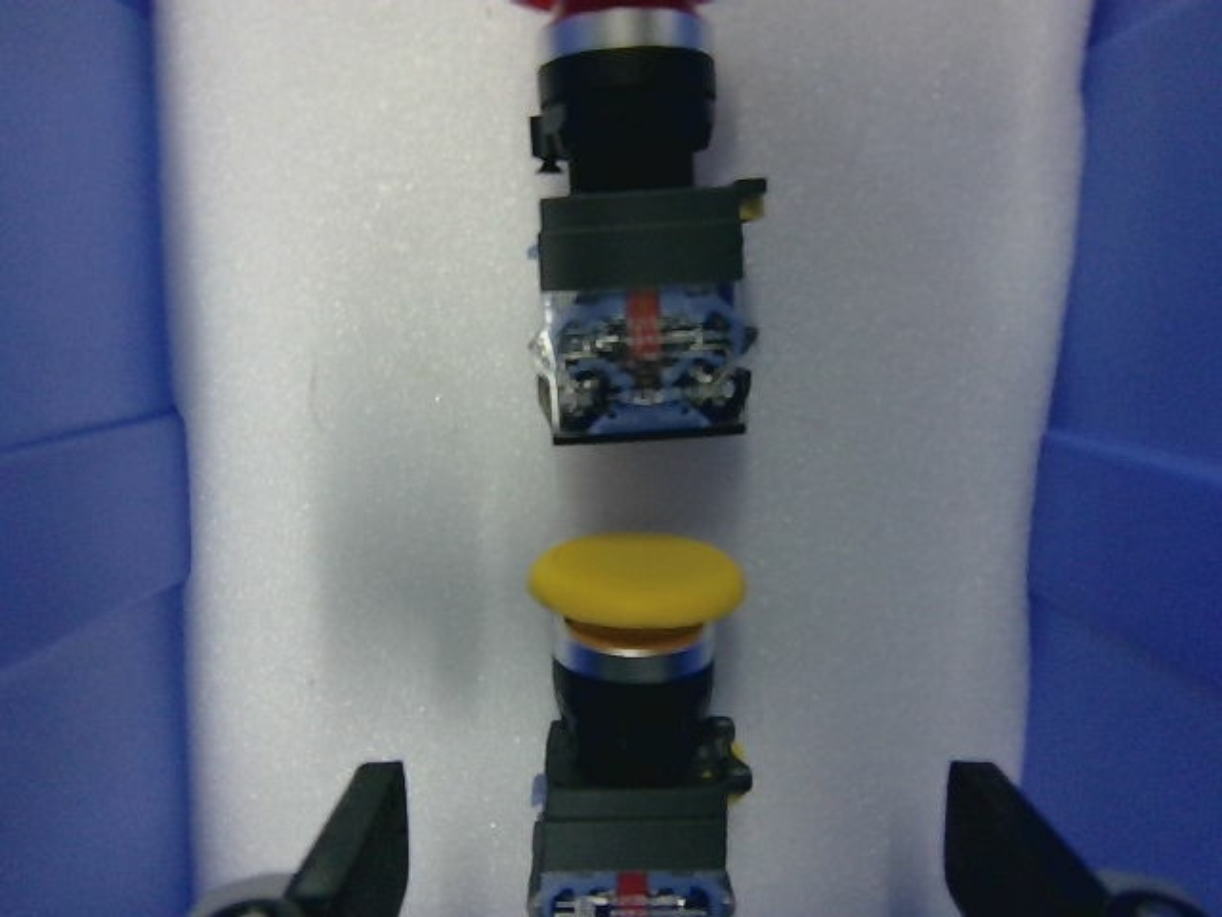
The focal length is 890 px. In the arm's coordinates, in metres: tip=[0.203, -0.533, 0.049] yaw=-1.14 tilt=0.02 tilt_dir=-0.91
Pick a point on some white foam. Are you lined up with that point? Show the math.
White foam: pixel (384, 486)
Going straight down, the gripper lands at: (684, 779)
Error right in the picture: about -0.056 m
Error up in the picture: about 0.052 m
Picture right, in the arm's axes = (cos(yaw), sin(yaw)) = (cos(-1.14), sin(-1.14)) = (0.418, -0.909)
Picture up, in the arm's axes = (-sin(yaw), cos(yaw)) = (0.909, 0.418)
Move = error right * picture right + error up * picture up = -0.056 * (0.418, -0.909) + 0.052 * (0.909, 0.418) = (0.024, 0.073) m
Target = tip + move = (0.203, -0.533) + (0.024, 0.073) = (0.227, -0.460) m
Distance to move = sqrt(0.024^2 + 0.073^2) = 0.077 m
Lined up (within 0.02 m)? 0.077 >= 0.02, so no
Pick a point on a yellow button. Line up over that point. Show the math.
Yellow button: pixel (621, 577)
Going straight down, the gripper lands at: (684, 779)
Error right in the picture: about -0.010 m
Error up in the picture: about 0.039 m
Picture right, in the arm's axes = (cos(yaw), sin(yaw)) = (cos(-1.14), sin(-1.14)) = (0.418, -0.909)
Picture up, in the arm's axes = (-sin(yaw), cos(yaw)) = (0.909, 0.418)
Move = error right * picture right + error up * picture up = -0.010 * (0.418, -0.909) + 0.039 * (0.909, 0.418) = (0.031, 0.025) m
Target = tip + move = (0.203, -0.533) + (0.031, 0.025) = (0.234, -0.508) m
Distance to move = sqrt(0.031^2 + 0.025^2) = 0.040 m
Lined up before moving (within 0.02 m)? 0.040 >= 0.02, so no
